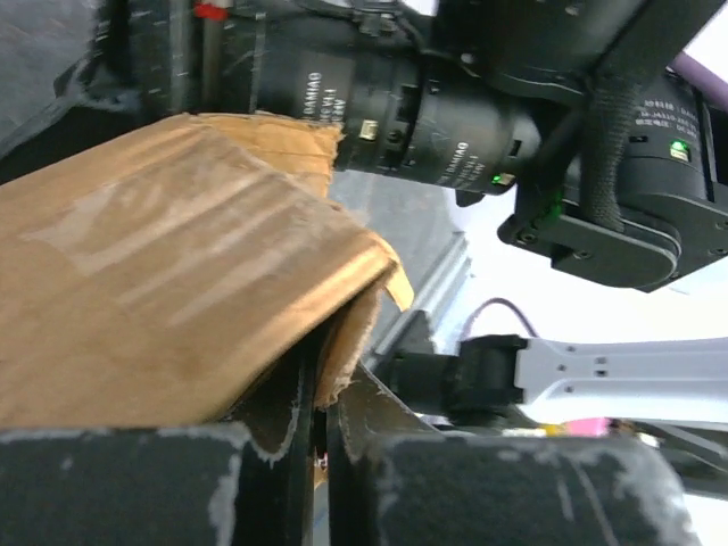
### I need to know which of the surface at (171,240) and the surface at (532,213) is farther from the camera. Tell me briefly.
I'd go with the surface at (532,213).

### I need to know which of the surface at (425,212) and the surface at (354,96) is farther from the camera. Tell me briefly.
I'd go with the surface at (425,212).

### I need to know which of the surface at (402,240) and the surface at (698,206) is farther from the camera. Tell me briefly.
I'd go with the surface at (402,240).

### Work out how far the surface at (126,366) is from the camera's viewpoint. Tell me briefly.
Approximately 88mm.

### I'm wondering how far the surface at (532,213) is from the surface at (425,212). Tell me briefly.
Approximately 454mm.

